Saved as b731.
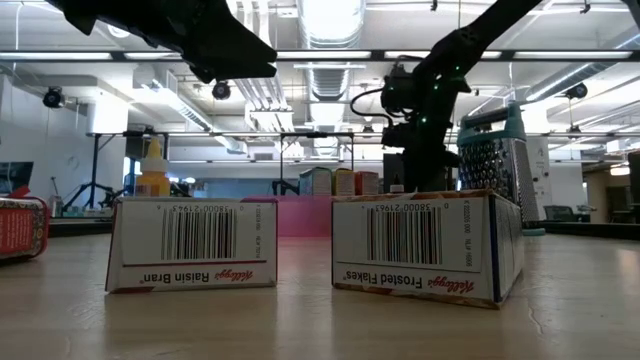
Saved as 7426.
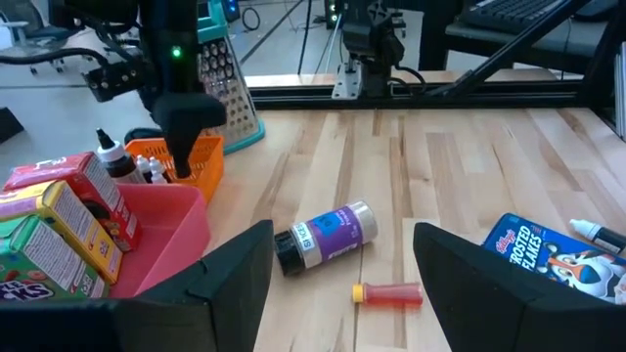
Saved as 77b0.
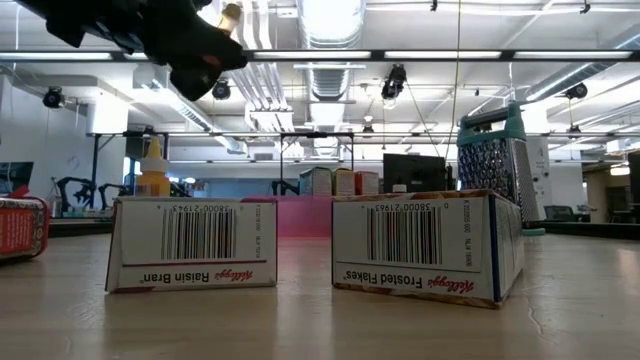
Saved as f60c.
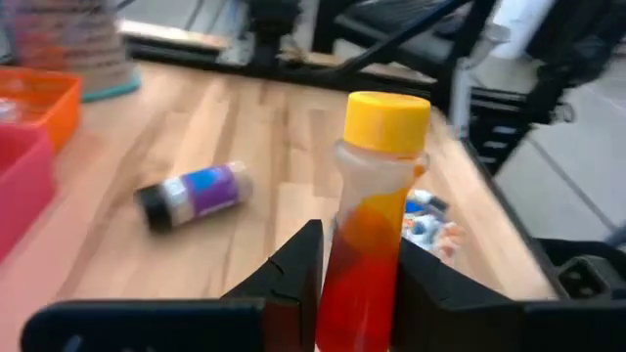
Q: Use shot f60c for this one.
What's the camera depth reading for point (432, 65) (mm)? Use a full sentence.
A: The z-distance from the camera to point (432, 65) is 716 mm.
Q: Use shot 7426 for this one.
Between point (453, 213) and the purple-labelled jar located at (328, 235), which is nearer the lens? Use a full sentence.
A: Of the purple-labelled jar located at (328, 235) and point (453, 213), the shallower in depth is the purple-labelled jar located at (328, 235).
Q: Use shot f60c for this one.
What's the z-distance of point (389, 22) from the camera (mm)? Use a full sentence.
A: Along the camera's viewing axis, point (389, 22) is 746 mm out.
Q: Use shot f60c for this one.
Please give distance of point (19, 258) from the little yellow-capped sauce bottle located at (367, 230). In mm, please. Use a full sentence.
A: The segment joining point (19, 258) and the little yellow-capped sauce bottle located at (367, 230) has a length of 345 mm.
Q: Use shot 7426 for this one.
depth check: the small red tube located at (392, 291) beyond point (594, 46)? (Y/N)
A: N.
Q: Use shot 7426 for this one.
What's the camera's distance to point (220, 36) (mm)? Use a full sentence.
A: From the lens, point (220, 36) is about 457 mm away.
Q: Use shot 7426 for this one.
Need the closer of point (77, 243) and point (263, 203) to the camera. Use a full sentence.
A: Measured from the camera, the closer of point (77, 243) and point (263, 203) is point (77, 243).
